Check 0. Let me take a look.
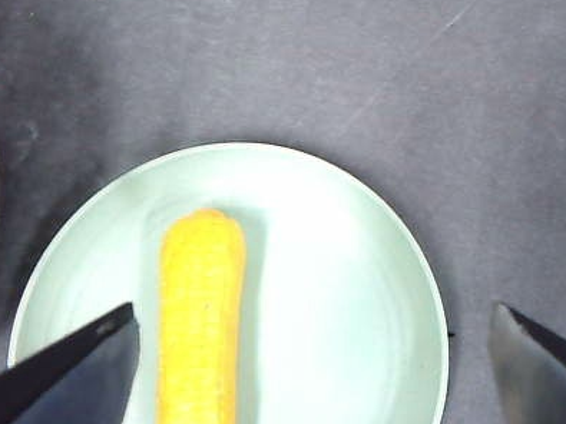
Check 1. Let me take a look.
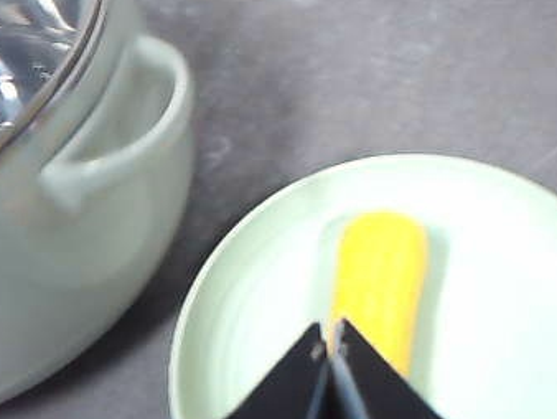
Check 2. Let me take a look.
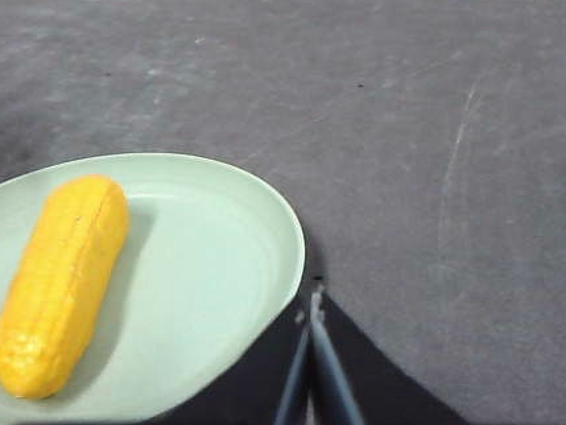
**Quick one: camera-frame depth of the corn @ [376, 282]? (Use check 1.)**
310 millimeters

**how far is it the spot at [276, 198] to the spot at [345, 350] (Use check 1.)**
247 millimeters

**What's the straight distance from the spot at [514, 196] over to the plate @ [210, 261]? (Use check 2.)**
190 millimeters

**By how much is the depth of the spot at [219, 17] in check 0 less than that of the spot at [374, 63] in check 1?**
58 millimeters

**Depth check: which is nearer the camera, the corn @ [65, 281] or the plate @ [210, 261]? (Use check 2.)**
The corn

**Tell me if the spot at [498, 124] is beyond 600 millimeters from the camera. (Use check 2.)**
No

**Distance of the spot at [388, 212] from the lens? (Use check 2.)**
354 millimeters

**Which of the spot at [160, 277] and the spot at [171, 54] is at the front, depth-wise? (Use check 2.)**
The spot at [160, 277]

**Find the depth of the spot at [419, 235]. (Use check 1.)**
326 millimeters

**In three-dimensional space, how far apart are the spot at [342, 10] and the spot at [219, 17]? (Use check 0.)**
73 millimeters

